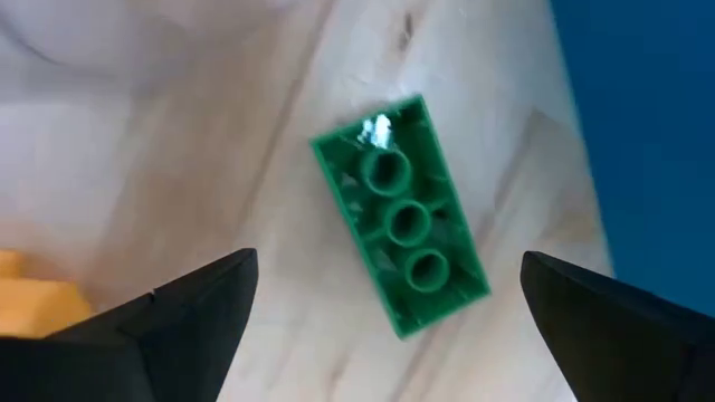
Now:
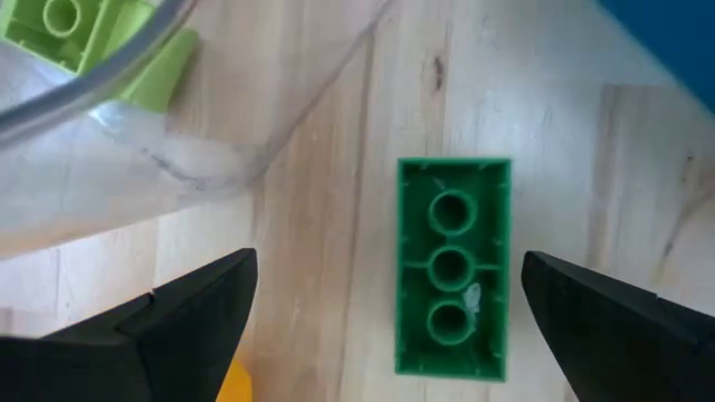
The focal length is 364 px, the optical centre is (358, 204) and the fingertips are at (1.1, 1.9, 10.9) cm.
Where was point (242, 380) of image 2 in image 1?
[79, 305]
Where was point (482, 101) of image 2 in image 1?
[435, 78]
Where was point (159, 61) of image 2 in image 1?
out of view
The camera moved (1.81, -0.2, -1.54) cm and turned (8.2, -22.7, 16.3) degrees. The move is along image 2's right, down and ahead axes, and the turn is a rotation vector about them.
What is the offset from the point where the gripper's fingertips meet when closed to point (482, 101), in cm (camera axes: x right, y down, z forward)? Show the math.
Match in image 1: (435, 78)
Lens distortion: small
With the camera's turn undone = (435, 78) rotated by (-8.2, 22.7, -16.3) degrees = (560, 79)
Shift in x = 560 - 482 = 78 px
Pixels from centre = 560 - 358 = 202 px
Depth = (focal length * move right - pixels from centre * move ahead) / shift = (364 * 1.81 - 202 * (-1.54)) / 78 = (658.84 - (-311.08)) / 78 = 969.92 / 78 = 12.4 cm
Right of the camera = (x - centre x) * depth / focal length = (482 - 358) * 12.4 / 364 = 4.2 cm
Down from the camera = (y - centre y) * depth / focal length = (101 - 204) * 12.4 / 364 = -3.5 cm
From the fingertips = (right, down, depth) - fingertips = (4.2, -3.5, 12.4) - (1.1, 1.9, 10.9) = (3.1, -5.4, 1.5) cm
Between the fingers? no
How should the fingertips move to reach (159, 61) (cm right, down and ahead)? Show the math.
Match in image 1: out of view, so can't triangulate
Estimated depth: about 12.0 cm
Right of the camera = (x - centre x) * depth / focal length = (159 - 358) * 12.0 / 364 = -6.6 cm
Down from the camera = (y - centre y) * depth / focal length = (61 - 204) * 12.0 / 364 = -4.7 cm
From the fingertips = (right, down, depth) - fingertips = (-6.6, -4.7, 12.0) - (1.1, 1.9, 10.9) = (-7.7, -6.6, 1.1) cm
Between the fingers? no
